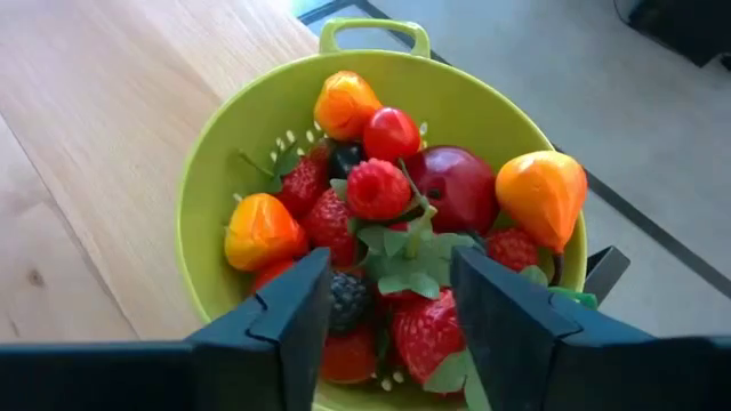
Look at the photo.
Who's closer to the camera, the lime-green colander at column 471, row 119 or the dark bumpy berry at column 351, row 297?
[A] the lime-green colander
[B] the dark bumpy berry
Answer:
[B] the dark bumpy berry
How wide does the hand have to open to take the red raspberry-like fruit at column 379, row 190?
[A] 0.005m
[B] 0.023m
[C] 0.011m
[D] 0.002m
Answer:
[B] 0.023m
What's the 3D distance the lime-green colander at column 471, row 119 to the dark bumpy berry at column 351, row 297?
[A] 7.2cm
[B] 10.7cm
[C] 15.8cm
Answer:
[B] 10.7cm
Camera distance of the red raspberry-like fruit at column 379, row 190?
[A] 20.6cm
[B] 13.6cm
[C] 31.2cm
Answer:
[B] 13.6cm
